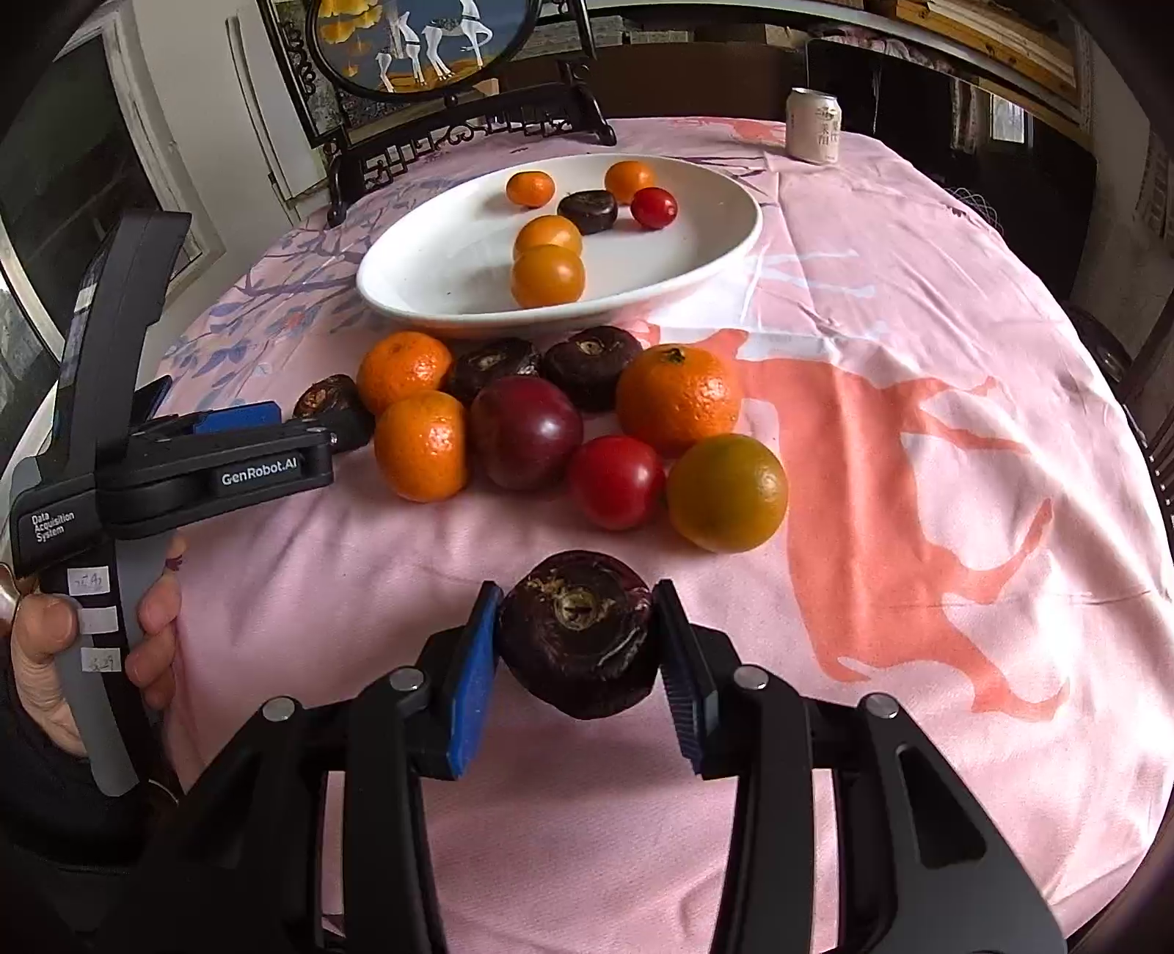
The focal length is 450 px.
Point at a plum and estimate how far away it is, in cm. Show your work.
Pixel: (525, 434)
Opposite edges: (483, 471), (562, 392)
Apparent size = sqrt((562 - 483)^2 + (471 - 392)^2) = 112 px
Physical size ≈ 3.8 cm
Depth = focal length * physical size / apparent size = 450 * 3.8 / 112 = 15.3 cm
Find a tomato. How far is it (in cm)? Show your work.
Pixel: (614, 481)
Opposite edges: (596, 525), (634, 438)
Apparent size = sqrt((634 - 596)^2 + (525 - 438)^2) = 95 px
Physical size ≈ 2.9 cm
Depth = focal length * physical size / apparent size = 450 * 2.9 / 95 = 13.7 cm
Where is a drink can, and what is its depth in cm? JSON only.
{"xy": [813, 124], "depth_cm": 32.4}
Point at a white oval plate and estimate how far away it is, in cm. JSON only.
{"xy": [456, 271], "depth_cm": 26.8}
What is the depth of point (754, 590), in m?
0.13
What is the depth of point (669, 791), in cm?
9.5
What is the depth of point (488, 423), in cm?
15.1
